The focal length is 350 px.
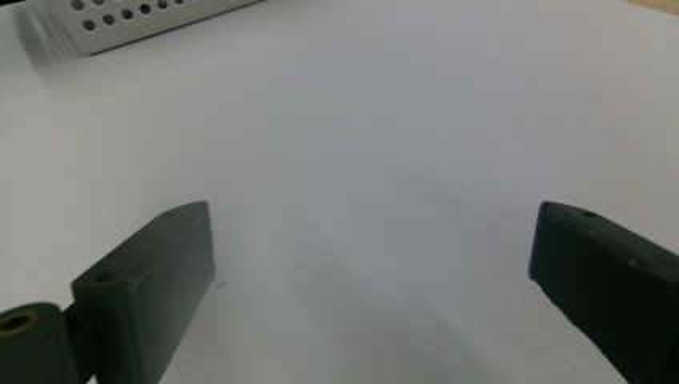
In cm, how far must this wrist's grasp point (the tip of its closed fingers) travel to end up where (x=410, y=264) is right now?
5.3

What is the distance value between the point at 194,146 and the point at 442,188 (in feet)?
0.481

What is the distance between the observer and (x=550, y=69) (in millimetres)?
246

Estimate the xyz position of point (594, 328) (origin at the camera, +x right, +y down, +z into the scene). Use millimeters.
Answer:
(55, 29, 74)

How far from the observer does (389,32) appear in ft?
0.962

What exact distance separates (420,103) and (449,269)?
4.73 inches

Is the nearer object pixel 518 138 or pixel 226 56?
pixel 518 138

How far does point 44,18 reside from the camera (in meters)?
0.345

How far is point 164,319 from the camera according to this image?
66 millimetres

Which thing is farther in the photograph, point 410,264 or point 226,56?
point 226,56

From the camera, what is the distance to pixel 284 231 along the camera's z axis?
0.549ft

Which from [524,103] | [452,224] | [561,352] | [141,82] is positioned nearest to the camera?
[561,352]

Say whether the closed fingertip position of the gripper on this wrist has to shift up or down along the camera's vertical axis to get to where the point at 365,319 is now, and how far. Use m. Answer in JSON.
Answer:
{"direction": "down", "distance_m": 0.044}

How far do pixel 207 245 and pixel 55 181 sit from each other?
171 mm

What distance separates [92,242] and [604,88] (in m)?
0.316

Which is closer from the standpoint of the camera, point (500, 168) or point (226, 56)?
point (500, 168)

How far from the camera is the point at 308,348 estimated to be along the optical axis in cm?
13.2

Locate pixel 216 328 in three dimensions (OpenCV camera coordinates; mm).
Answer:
(-49, 55, 138)

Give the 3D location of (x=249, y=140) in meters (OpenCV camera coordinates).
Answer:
(-0.055, -0.031, 0.212)

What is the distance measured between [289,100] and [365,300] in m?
0.150

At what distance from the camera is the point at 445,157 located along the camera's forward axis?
0.194m

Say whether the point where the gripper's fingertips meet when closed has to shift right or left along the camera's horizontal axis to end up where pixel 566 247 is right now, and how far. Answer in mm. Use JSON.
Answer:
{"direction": "right", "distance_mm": 44}

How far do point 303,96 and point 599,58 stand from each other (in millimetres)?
218

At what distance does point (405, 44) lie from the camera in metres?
0.280

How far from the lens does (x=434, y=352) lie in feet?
0.421

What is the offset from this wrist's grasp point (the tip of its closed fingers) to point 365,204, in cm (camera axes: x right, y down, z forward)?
(0.5, 0.0, 6.3)

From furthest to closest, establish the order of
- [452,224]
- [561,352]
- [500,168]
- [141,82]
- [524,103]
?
[141,82] > [524,103] > [500,168] > [452,224] > [561,352]
